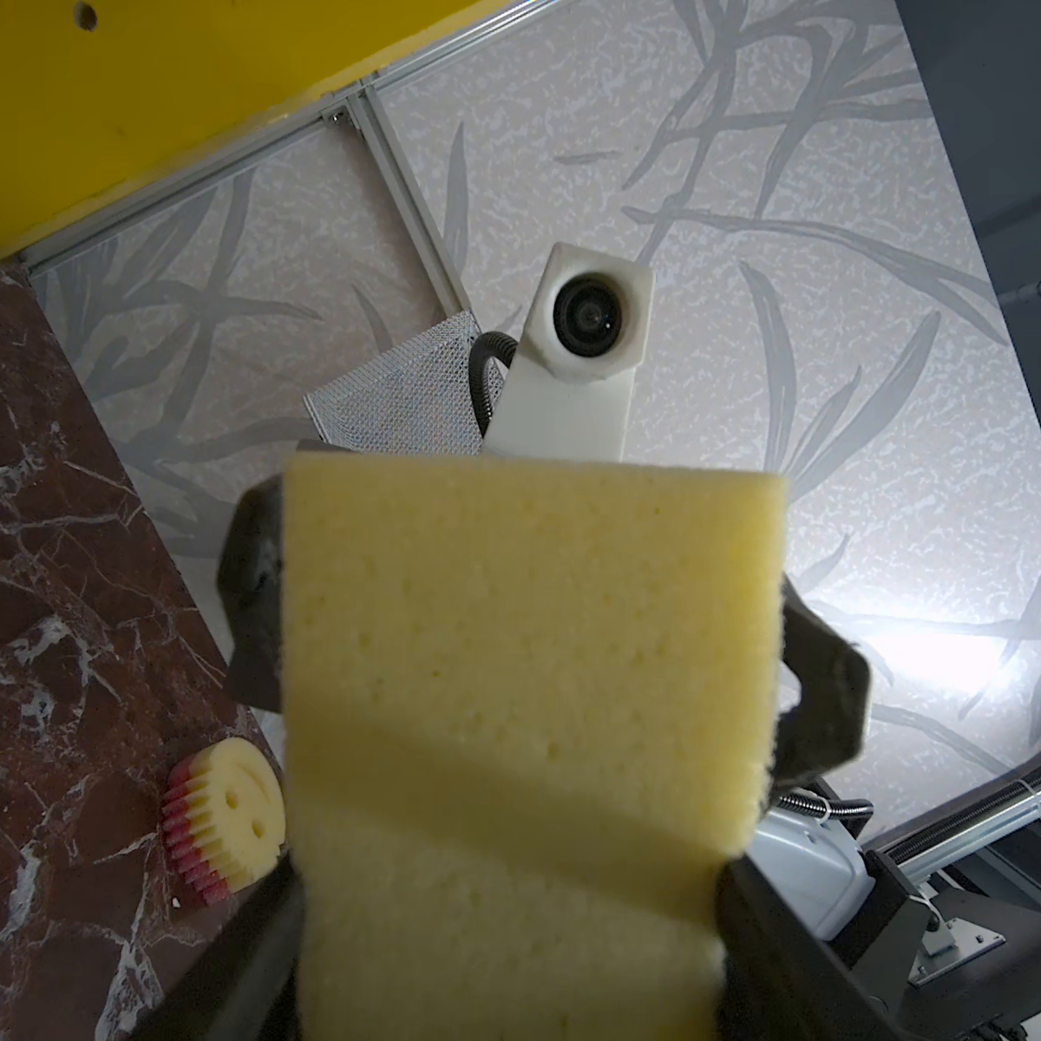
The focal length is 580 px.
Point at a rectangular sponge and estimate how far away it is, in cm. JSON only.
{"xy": [439, 753], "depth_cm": 7.2}
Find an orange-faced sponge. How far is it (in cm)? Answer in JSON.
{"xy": [225, 808], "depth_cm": 44.1}
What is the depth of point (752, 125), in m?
0.649
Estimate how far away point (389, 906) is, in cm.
7.3
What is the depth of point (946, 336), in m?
0.687
